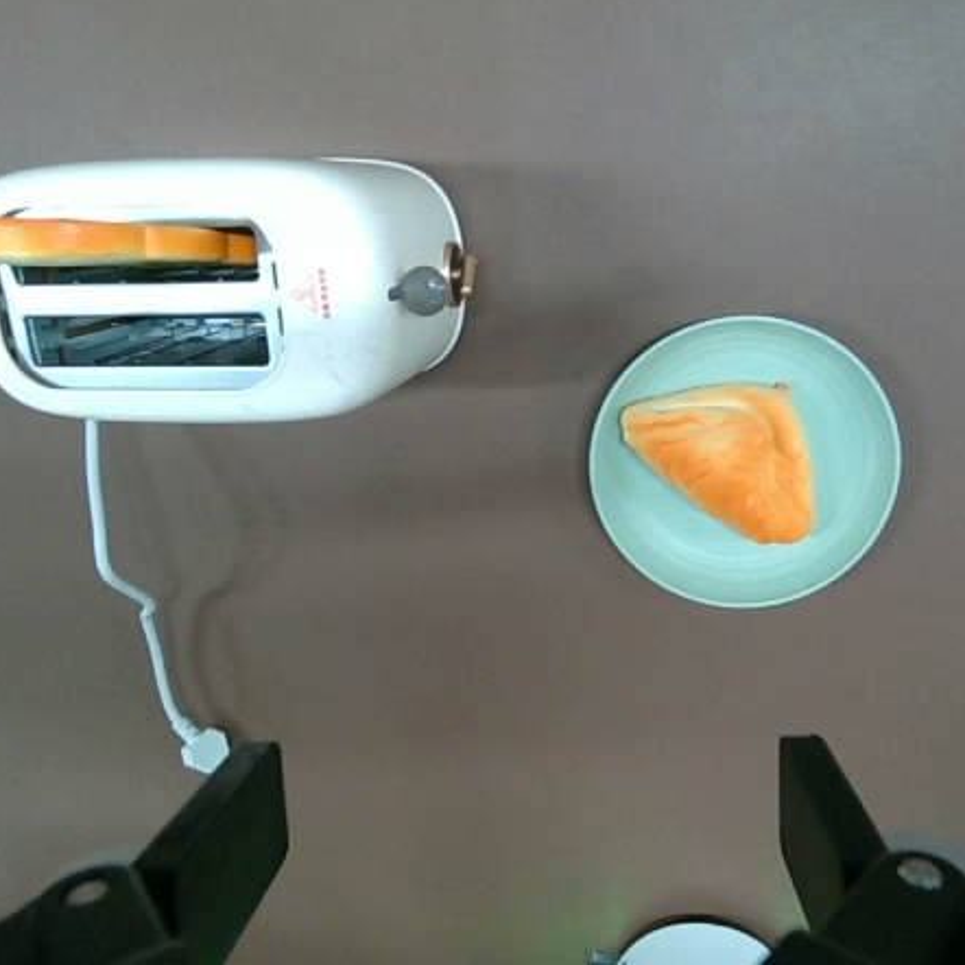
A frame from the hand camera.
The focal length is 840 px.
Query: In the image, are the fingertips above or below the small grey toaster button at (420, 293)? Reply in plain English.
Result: In the image, the fingertips are below the small grey toaster button at (420, 293).
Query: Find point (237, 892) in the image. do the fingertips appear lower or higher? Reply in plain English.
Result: The fingertips are higher in the image.
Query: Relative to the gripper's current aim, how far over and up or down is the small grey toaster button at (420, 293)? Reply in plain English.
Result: 7.5 cm left and 9.3 cm up to line up with the small grey toaster button at (420, 293).
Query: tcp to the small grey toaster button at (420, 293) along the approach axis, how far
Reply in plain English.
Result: 26.8 cm ahead.
